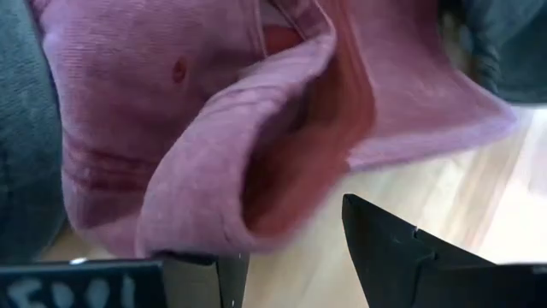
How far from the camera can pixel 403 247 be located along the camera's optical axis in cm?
6.6

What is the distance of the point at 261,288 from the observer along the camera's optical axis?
15.9 cm

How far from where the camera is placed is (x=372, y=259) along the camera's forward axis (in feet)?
0.27

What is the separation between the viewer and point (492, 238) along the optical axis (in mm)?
241

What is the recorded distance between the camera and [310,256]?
17.3cm

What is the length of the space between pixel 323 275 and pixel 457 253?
125 mm

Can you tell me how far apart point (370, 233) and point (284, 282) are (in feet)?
0.33

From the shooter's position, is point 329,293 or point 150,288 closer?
point 150,288

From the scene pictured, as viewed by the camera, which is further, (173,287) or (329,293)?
(329,293)

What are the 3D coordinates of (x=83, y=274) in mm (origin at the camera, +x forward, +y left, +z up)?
(35, 24, -15)

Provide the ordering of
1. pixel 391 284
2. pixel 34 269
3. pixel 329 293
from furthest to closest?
pixel 329 293 → pixel 391 284 → pixel 34 269

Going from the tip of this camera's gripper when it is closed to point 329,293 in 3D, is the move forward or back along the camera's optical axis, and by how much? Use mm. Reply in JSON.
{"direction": "forward", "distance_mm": 66}

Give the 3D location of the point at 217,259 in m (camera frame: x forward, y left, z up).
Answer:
(0.061, 0.013, -0.023)

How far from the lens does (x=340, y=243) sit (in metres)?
0.18

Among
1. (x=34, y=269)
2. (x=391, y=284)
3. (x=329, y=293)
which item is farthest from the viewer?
(x=329, y=293)

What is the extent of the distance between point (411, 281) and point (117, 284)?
0.06 meters

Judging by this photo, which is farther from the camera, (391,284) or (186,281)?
(391,284)

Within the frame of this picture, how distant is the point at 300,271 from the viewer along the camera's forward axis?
0.555ft

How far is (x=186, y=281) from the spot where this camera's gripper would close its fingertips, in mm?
70

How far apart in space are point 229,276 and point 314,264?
0.12 meters

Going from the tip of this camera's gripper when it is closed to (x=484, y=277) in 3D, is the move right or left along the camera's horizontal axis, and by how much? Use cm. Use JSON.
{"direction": "right", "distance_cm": 2.4}

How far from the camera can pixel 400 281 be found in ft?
0.22

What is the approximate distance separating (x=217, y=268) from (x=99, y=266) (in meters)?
0.03

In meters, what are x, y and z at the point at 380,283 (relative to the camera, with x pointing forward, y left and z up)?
(0.077, -0.029, -0.035)

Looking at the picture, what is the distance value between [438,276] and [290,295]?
0.418 feet

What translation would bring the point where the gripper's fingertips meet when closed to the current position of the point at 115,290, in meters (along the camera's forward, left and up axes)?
(-0.074, 0.031, 0.002)

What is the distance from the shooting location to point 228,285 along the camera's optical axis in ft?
0.23
